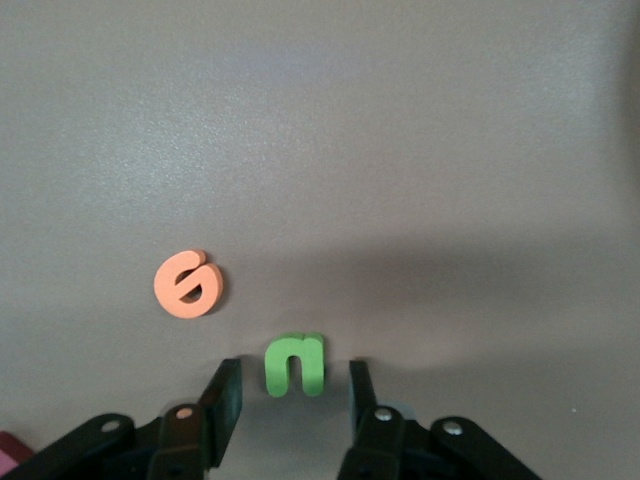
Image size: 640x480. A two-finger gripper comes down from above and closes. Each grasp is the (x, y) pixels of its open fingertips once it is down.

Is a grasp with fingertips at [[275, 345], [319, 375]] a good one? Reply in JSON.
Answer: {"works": false, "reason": "too_narrow"}

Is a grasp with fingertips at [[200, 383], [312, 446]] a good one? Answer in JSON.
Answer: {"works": false, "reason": "misses"}

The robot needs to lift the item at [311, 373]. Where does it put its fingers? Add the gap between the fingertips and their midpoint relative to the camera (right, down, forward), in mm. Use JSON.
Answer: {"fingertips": [[242, 361], [350, 362]], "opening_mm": 44, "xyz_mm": [-11, 49, 158]}

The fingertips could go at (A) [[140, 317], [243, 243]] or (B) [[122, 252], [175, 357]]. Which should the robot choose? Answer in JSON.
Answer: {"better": "A", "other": "slips"}

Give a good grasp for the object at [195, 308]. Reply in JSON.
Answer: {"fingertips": [[163, 230], [219, 335]]}

